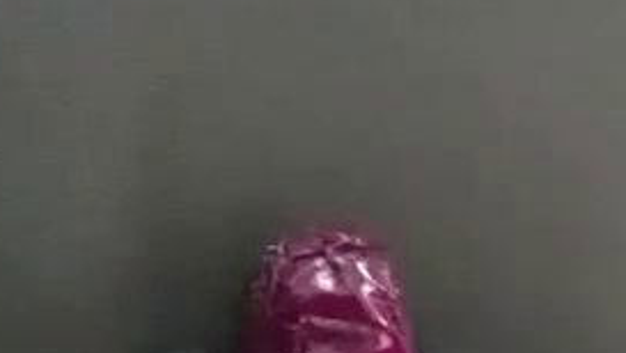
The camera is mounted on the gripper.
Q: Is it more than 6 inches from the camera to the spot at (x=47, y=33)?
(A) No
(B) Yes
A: A
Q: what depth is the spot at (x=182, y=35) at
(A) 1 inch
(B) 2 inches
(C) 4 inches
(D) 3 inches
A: C
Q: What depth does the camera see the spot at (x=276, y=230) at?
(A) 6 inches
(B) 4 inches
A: B
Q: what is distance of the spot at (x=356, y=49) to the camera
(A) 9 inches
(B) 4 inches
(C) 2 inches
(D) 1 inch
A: B
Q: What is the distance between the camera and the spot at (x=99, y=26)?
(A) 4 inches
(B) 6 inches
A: A
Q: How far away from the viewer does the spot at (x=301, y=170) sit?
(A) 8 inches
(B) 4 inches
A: B
